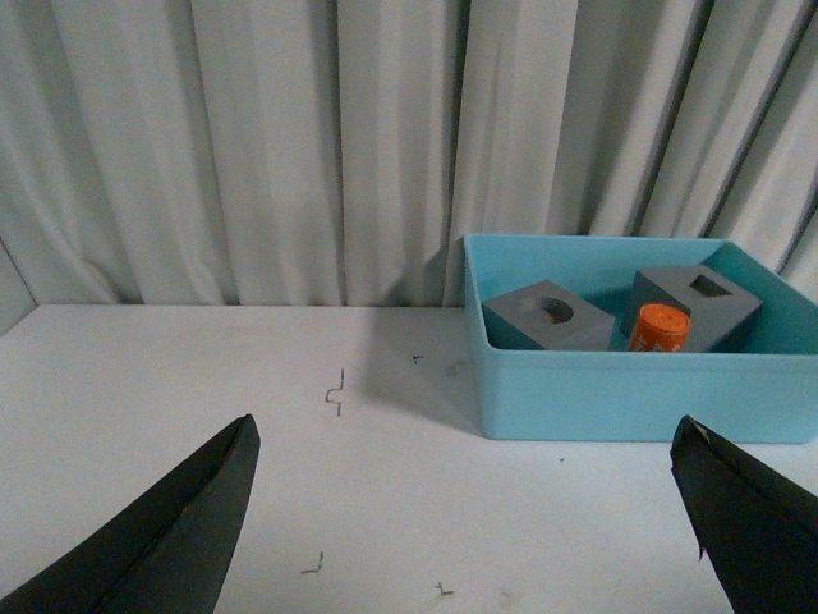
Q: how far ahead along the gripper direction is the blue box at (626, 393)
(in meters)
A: Close to 0.255 m.
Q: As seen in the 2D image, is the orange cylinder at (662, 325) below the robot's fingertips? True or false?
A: False.
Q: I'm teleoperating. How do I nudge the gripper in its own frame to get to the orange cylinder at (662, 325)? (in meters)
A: Go 0.225 m to the right, 0.173 m down and 0.322 m forward.
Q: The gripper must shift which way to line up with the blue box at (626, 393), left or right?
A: Pretty sure it's right.
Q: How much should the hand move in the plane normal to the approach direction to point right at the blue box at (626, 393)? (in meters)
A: To center the blue box at (626, 393) on the tool axis, the gripper moves 0.173 m to the right and 0.198 m down.
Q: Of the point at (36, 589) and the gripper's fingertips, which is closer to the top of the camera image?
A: The gripper's fingertips are nearer the top of the camera image than the point at (36, 589).
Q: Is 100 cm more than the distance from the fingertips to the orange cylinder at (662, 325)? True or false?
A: True
